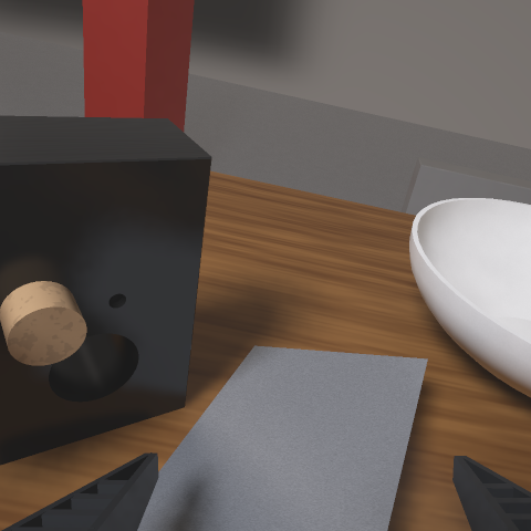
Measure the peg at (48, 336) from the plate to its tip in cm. ~1.4 cm
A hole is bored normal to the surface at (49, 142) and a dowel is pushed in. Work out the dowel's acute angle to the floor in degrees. ~90°
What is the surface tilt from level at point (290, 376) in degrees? ~20°
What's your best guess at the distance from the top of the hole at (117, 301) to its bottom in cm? ~0.3 cm
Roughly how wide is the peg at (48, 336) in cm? ~2.1 cm
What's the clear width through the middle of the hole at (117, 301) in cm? ~0.6 cm
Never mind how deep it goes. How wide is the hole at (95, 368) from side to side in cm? ~3.0 cm
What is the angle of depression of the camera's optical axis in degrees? ~31°
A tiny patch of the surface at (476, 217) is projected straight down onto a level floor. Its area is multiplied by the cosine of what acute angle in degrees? ~71°
